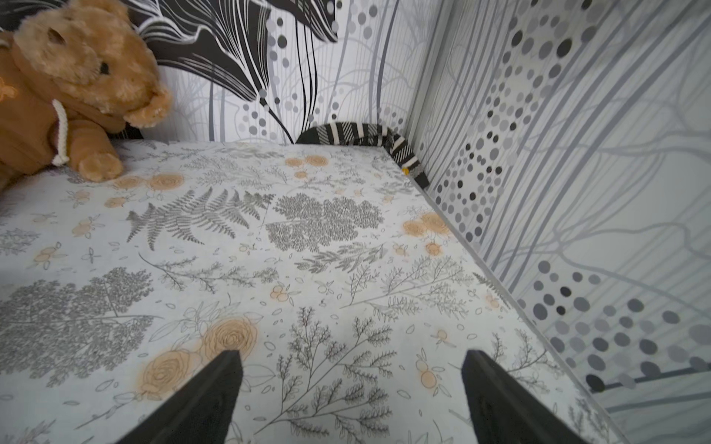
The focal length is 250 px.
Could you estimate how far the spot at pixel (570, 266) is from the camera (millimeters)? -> about 275 millimeters
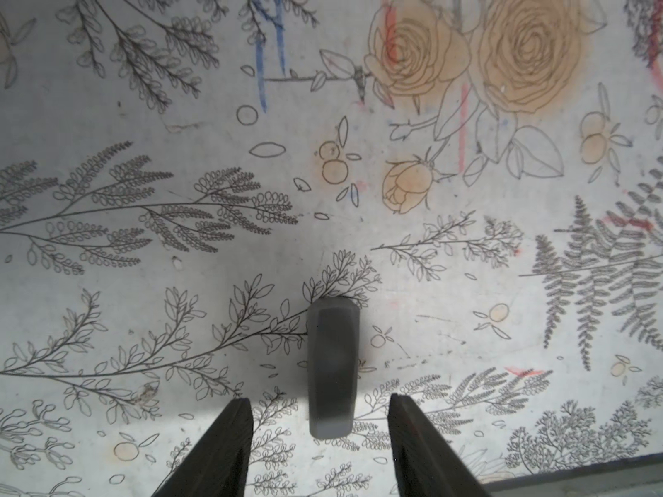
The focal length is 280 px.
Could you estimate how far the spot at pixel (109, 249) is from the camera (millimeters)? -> about 86 millimeters
